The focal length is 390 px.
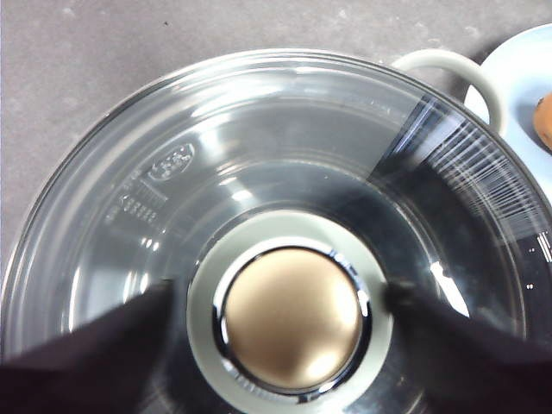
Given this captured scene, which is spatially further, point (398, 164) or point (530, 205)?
point (398, 164)

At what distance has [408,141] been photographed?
0.630ft

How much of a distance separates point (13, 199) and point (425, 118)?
32.2cm

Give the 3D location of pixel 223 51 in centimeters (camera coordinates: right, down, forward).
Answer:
(-5.1, -13.6, 34.2)

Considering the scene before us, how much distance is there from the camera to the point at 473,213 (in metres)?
0.190

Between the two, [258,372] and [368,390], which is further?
[368,390]

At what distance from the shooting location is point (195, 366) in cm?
16.4

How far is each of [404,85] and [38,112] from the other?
306mm

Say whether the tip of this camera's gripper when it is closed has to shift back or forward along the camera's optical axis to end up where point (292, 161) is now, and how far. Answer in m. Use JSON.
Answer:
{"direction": "forward", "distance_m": 0.071}

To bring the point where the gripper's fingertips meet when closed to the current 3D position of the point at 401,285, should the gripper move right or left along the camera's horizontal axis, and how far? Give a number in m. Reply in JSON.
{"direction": "right", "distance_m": 0.036}

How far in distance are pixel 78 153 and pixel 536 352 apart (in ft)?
0.579

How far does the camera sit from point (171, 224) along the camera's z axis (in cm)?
20.0

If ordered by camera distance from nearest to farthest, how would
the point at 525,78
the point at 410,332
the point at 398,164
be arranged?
1. the point at 410,332
2. the point at 398,164
3. the point at 525,78

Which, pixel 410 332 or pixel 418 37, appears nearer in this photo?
pixel 410 332

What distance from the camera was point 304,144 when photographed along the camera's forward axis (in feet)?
0.653

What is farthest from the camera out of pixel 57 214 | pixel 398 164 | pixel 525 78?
pixel 525 78

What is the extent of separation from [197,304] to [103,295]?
86 millimetres

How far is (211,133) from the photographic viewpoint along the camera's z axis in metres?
0.188

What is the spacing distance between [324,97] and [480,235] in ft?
0.330

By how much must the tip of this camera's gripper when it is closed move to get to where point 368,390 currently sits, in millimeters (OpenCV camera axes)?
(38, 53, 38)

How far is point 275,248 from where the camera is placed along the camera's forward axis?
12.0 centimetres

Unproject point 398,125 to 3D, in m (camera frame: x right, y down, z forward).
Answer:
(0.056, -0.040, 0.189)

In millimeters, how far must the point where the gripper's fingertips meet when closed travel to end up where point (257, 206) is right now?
82

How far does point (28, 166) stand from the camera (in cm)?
32.6

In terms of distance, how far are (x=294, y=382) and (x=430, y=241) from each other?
0.122 m

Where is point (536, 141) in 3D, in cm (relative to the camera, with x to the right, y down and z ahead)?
(20.6, -5.4, 32.0)

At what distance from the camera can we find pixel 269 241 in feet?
0.402
